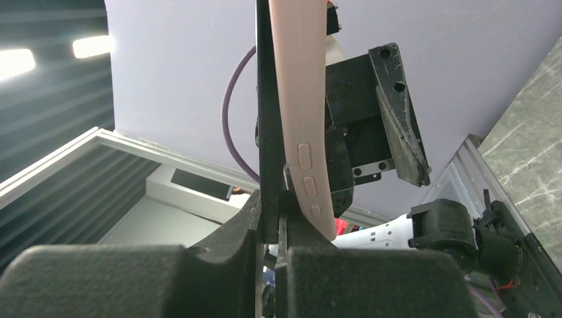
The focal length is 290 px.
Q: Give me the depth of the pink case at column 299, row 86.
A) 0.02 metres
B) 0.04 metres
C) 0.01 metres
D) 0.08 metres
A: D) 0.08 metres
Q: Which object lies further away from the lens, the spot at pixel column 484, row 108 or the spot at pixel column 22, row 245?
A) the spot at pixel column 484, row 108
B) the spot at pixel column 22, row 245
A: B) the spot at pixel column 22, row 245
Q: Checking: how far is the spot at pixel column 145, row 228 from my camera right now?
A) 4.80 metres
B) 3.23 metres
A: B) 3.23 metres
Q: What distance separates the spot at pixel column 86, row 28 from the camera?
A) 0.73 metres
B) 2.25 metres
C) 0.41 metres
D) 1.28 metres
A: B) 2.25 metres
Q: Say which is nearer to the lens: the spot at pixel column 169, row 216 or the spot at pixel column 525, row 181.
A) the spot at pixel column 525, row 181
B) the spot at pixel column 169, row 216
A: A) the spot at pixel column 525, row 181
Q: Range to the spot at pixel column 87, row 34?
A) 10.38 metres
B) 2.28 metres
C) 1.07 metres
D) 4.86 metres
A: B) 2.28 metres
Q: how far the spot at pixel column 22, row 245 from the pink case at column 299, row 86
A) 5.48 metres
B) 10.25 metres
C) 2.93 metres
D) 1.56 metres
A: C) 2.93 metres
